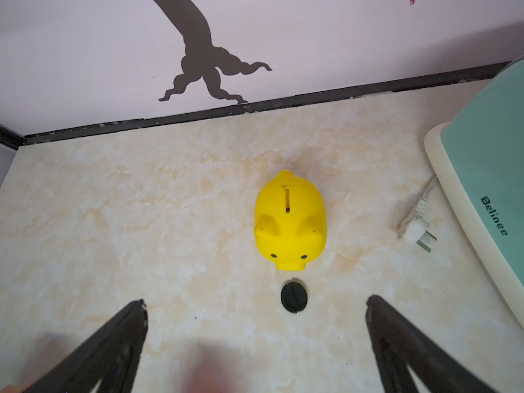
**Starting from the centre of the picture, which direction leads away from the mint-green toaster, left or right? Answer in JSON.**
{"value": "left"}

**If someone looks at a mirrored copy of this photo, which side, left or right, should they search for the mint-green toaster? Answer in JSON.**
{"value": "left"}

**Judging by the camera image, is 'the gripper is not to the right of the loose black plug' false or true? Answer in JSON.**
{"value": "true"}

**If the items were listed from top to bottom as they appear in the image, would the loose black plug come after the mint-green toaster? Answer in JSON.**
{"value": "yes"}

